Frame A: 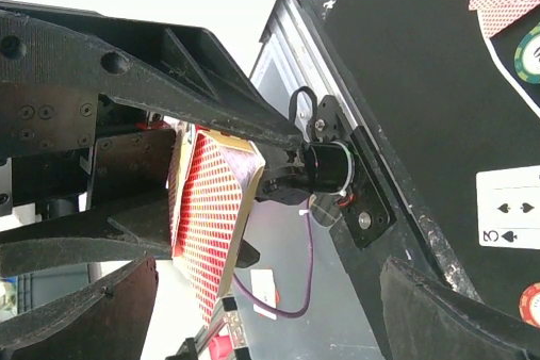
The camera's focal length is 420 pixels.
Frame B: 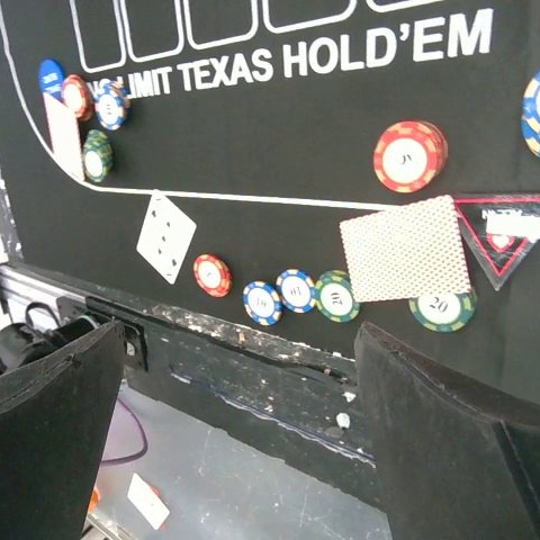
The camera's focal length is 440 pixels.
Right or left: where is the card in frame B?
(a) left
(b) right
a
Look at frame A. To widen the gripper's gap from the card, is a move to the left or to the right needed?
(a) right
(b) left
b
